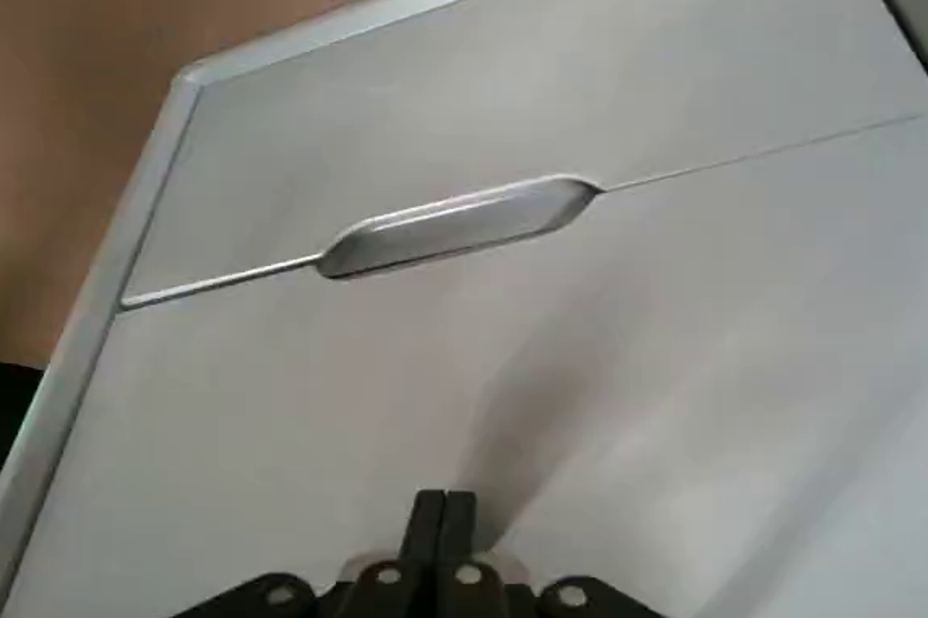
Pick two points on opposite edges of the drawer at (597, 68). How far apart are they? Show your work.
True size: about 31.2 cm
Edges: (171, 172), (880, 0)
Size in pixels = sqrt((880 - 171)^2 + (172 - 0)^2) = 730 px
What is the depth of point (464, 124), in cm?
25.5
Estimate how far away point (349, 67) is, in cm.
31.0
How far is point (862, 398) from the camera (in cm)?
14.5
